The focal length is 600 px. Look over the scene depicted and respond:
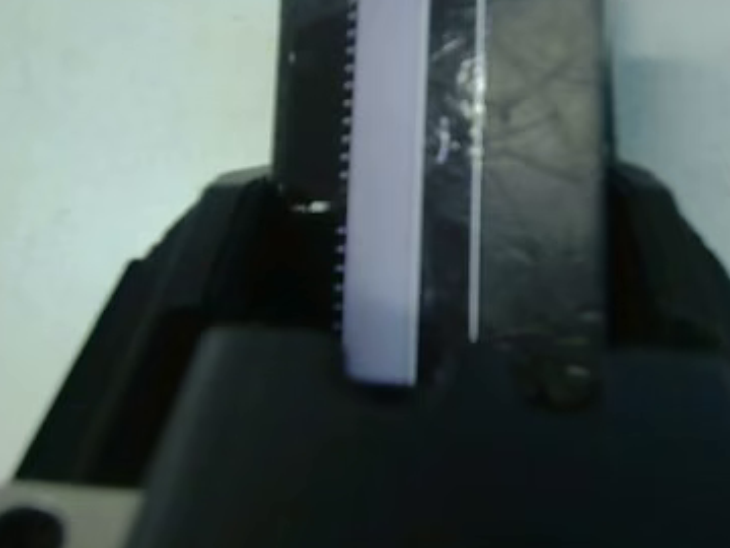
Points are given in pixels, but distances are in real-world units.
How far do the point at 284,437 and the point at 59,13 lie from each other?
0.179m

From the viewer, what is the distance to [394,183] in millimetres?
91

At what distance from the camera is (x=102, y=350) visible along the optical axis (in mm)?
75

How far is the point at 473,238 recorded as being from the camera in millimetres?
85

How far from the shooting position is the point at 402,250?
8.9 centimetres

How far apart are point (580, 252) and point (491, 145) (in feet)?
0.067

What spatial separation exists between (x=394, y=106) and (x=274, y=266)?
3.3 centimetres

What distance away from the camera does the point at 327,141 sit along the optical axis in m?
0.099

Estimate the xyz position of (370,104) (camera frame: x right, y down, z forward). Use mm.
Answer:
(1, -27, 94)

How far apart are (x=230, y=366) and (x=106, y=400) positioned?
2.0 cm

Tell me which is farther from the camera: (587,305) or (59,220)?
(59,220)

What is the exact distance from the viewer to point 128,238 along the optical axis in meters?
0.158

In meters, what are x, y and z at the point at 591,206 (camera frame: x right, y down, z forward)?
(0.031, -0.009, 0.079)

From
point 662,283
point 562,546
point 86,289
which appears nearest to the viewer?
point 562,546

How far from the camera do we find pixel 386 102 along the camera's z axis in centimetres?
9.3

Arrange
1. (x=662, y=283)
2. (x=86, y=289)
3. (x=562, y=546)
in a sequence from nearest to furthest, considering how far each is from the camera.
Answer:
1. (x=562, y=546)
2. (x=662, y=283)
3. (x=86, y=289)

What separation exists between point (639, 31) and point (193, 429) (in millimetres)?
141

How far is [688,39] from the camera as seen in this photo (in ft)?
0.449

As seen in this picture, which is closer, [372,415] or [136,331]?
[372,415]

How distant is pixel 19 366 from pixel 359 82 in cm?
11.6

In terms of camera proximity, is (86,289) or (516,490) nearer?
(516,490)

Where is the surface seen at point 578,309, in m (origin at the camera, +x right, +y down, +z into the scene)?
(0.029, 0.005, 0.078)

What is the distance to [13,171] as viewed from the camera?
0.171 meters
